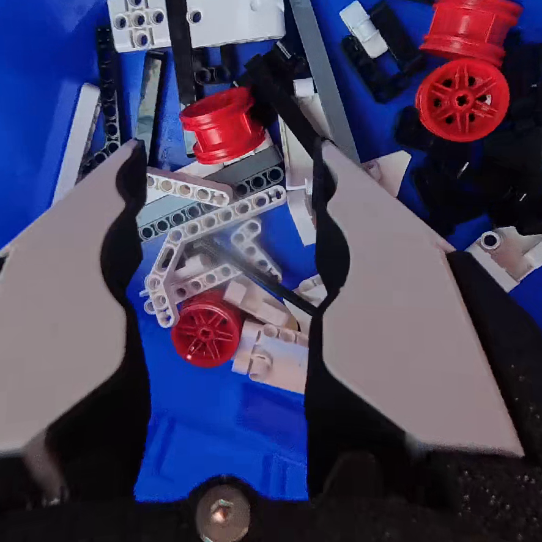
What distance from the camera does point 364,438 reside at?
0.246ft

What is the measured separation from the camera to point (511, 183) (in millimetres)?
204

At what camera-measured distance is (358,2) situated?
0.182 metres

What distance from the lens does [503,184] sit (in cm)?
20.5

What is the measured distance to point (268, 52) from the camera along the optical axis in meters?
0.192

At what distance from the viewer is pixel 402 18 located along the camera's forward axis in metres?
0.190

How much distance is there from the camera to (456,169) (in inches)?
7.86

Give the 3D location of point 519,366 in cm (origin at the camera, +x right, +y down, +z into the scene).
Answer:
(3.6, 1.3, 7.8)

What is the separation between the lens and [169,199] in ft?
0.699

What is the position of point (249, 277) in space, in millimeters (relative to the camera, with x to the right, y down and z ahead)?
(-11, 1, 226)

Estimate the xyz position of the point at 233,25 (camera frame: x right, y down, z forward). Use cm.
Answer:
(-1.5, -9.8, 18.2)

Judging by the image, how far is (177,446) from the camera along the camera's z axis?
194mm
